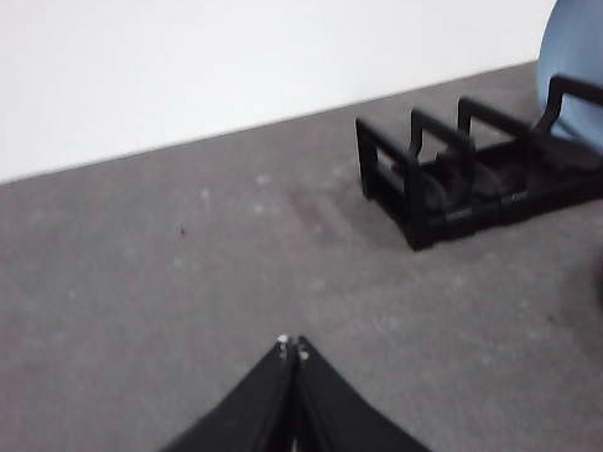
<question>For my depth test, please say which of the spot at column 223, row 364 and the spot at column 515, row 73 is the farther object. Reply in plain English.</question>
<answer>the spot at column 515, row 73</answer>
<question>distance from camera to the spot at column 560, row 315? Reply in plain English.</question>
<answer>14 inches or so.</answer>
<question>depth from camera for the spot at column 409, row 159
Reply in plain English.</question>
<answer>Roughly 16 inches from the viewpoint.</answer>
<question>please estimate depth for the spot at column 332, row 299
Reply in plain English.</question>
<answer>Approximately 16 inches.</answer>
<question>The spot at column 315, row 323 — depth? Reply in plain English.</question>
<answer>The spot at column 315, row 323 sits about 15 inches away.</answer>
